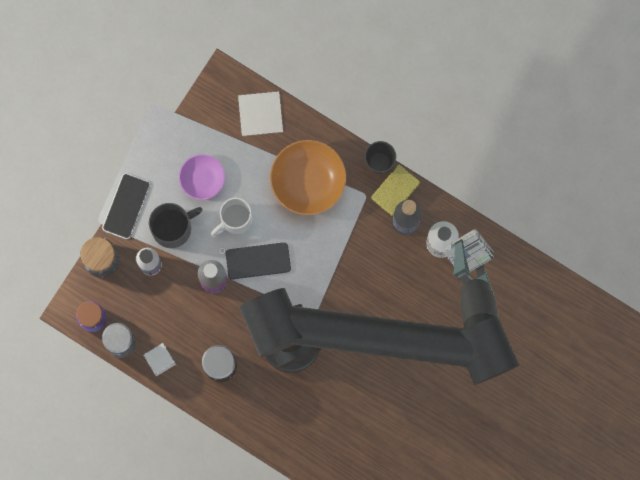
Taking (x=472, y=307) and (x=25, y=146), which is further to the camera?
(x=25, y=146)

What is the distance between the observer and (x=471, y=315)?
4943 millimetres

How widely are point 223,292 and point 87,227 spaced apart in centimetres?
100.1

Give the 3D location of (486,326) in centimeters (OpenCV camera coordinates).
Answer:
(33.5, 17.4, 486.9)

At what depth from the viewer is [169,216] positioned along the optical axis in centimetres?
547.1

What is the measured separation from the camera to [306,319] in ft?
15.888

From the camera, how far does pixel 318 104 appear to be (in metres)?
6.407

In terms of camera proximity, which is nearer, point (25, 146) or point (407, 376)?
point (407, 376)

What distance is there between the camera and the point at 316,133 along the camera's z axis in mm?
5504

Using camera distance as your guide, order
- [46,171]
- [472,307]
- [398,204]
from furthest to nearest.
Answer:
[46,171], [398,204], [472,307]

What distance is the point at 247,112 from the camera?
5.506 m

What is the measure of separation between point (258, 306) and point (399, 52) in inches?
68.89

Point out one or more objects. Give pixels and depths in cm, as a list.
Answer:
- bowl [308,177]: 548.3 cm
- tile [260,113]: 550.6 cm

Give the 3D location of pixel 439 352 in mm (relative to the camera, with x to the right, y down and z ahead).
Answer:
(240, 226, 4866)

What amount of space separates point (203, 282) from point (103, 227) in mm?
296

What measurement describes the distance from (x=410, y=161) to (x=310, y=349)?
49.96 inches

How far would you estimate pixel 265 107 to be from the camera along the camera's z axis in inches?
216.85

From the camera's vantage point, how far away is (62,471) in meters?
6.272
